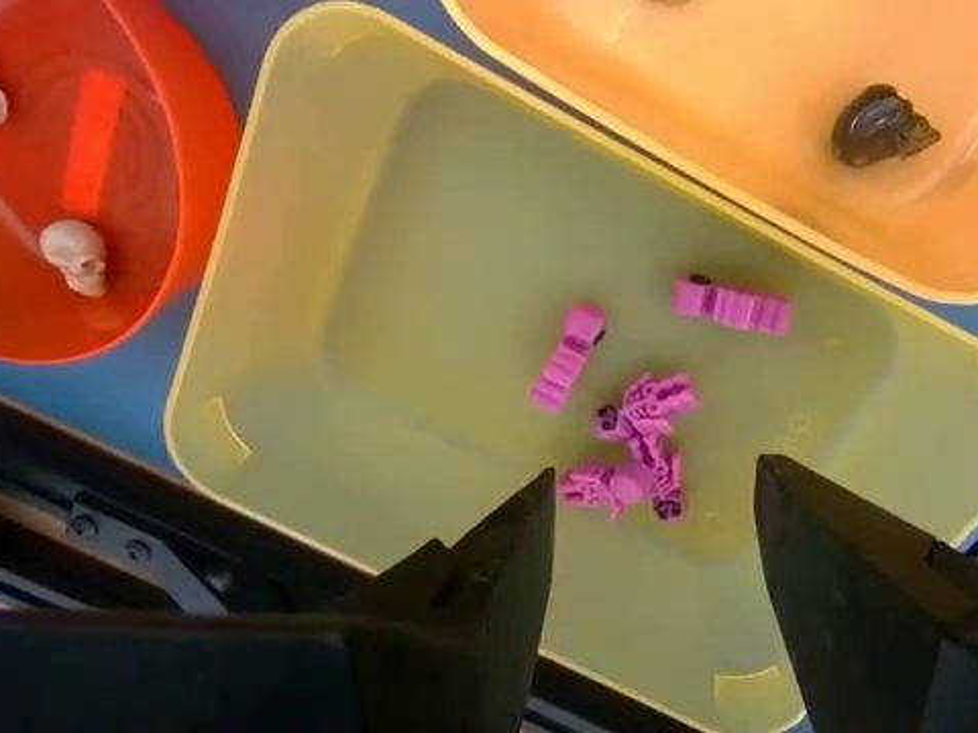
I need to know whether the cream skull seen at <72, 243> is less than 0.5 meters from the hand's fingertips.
Yes.
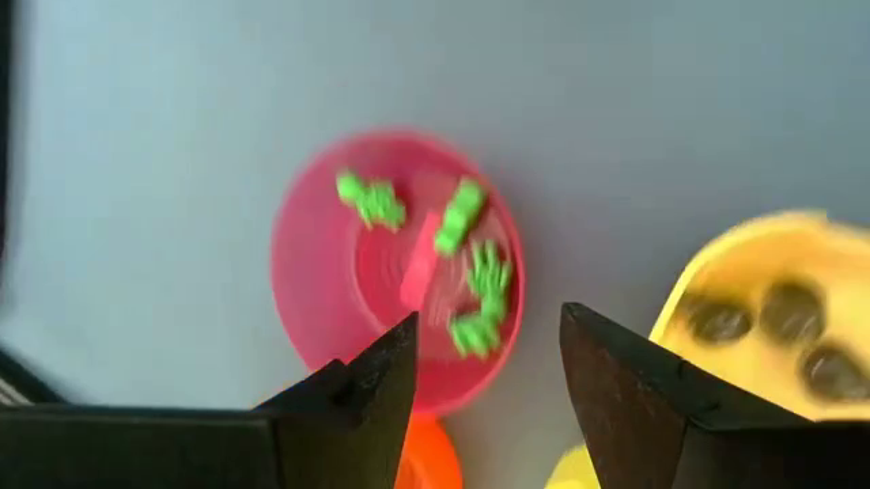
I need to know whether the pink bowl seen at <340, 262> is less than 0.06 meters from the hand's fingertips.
No.
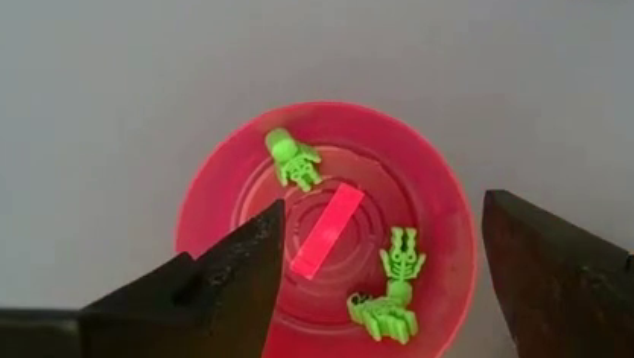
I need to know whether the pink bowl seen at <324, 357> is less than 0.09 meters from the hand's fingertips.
No.
